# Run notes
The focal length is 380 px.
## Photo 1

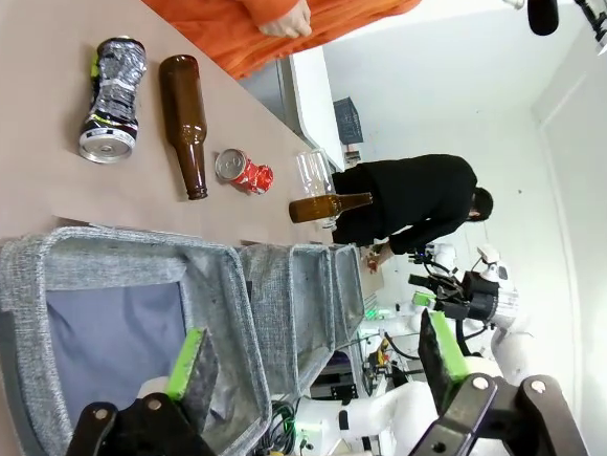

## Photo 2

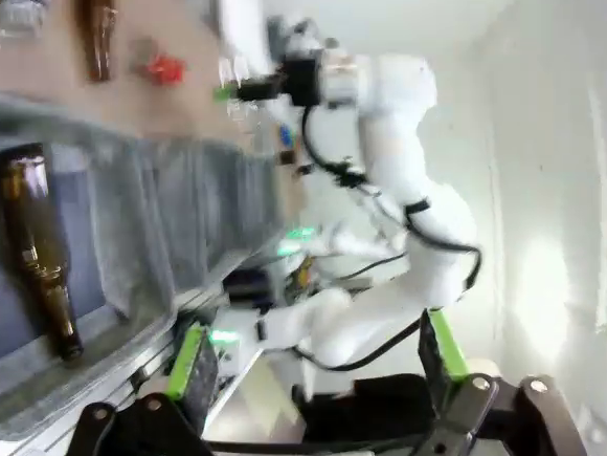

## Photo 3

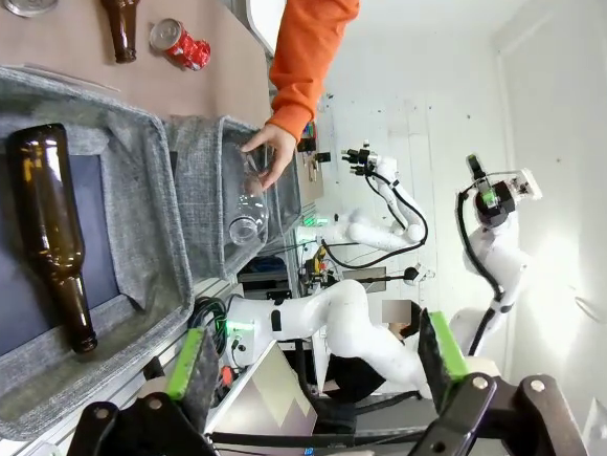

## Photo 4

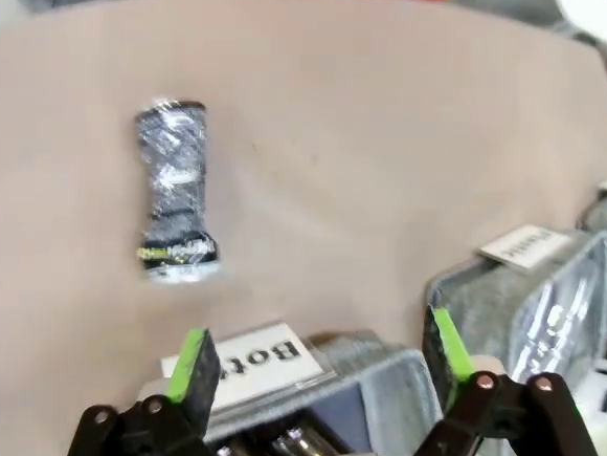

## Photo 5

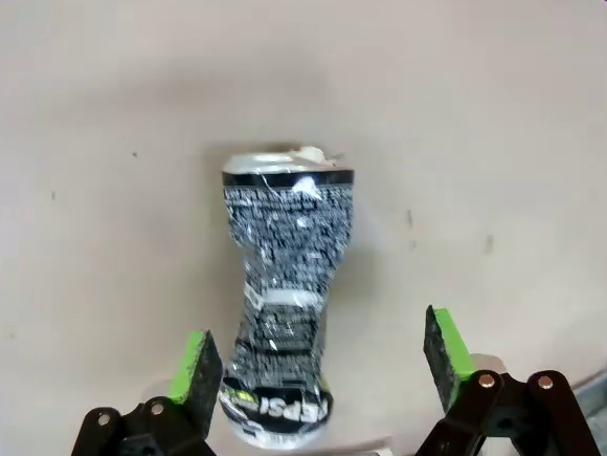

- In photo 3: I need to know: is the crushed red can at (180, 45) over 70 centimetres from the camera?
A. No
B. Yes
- A
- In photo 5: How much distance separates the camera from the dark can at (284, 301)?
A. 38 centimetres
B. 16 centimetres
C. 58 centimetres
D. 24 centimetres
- B
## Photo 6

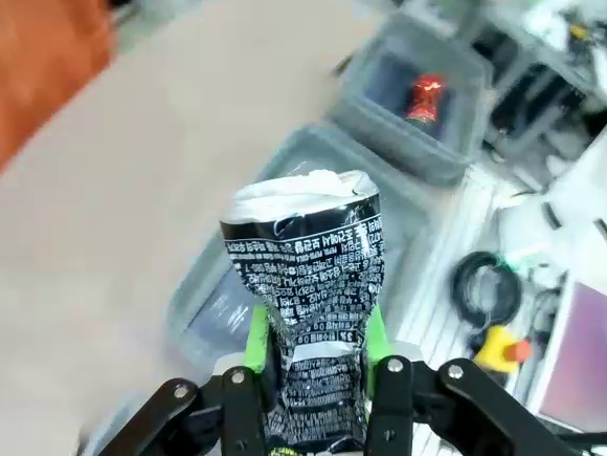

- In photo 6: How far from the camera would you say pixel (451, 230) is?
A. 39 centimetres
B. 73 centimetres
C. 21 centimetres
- B
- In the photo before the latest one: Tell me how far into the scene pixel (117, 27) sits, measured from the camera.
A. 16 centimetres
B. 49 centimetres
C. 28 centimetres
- A
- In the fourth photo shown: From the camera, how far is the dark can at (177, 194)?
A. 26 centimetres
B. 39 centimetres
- A
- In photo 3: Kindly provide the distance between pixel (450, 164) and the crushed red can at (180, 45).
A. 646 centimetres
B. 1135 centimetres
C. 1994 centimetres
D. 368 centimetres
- D
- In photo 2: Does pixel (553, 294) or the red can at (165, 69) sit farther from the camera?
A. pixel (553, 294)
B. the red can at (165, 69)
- A
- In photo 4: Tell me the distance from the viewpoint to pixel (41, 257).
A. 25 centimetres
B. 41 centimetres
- A
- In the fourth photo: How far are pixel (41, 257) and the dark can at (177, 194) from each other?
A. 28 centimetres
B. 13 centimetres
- B
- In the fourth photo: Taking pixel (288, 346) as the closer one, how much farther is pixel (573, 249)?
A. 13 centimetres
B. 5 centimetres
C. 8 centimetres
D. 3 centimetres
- C
